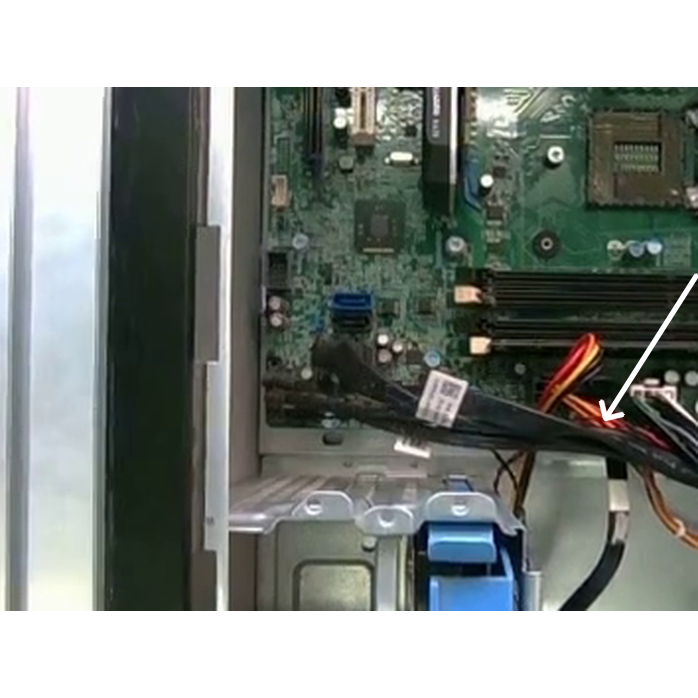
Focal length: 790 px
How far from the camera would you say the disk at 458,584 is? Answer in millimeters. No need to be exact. Around 190 millimetres
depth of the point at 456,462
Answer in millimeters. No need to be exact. Around 334 millimetres
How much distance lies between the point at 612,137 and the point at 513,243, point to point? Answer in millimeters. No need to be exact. Around 62 millimetres
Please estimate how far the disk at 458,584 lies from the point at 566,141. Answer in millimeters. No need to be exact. Around 218 millimetres
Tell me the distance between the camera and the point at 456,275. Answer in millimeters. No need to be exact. Around 319 millimetres
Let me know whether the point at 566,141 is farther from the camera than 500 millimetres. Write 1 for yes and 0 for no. 0
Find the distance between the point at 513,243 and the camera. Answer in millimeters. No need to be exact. Around 334 millimetres
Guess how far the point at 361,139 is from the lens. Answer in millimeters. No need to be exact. Around 337 millimetres
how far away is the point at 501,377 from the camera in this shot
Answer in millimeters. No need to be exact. Around 329 millimetres
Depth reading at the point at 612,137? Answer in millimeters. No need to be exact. Around 333 millimetres
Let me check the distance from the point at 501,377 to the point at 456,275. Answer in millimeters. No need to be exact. Around 48 millimetres
